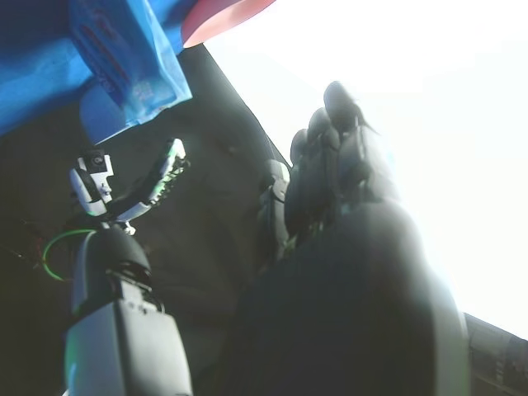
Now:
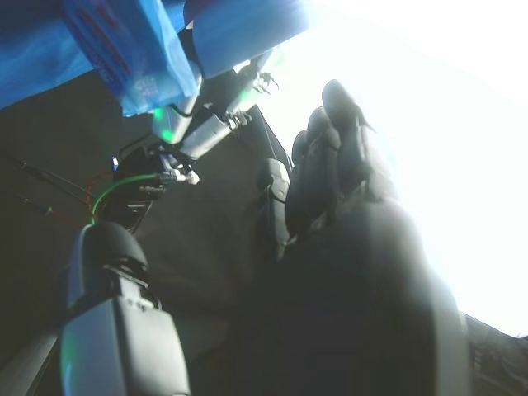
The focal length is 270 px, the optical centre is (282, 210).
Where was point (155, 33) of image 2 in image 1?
[148, 41]
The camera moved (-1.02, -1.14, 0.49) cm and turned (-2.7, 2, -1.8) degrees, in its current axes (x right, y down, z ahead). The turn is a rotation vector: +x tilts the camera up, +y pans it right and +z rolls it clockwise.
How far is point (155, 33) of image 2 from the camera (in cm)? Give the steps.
In image 1: (148, 41)
Lens distortion: small
Without the rotation = (148, 41) rotated by (2.7, -2, 1.8) degrees = (137, 15)
Disparity in x = 137 - 155 = -18 px
Pixels from centre = 137 - 282 = -145 px
Depth = (focal length * move right - pixels from centre * move ahead) / disparity = (270 * (-1.02) - (-145) * 0.49) / (-18) = (-275.4 - (-71.05)) / (-18) = -204.35 / (-18) = 11.4 cm
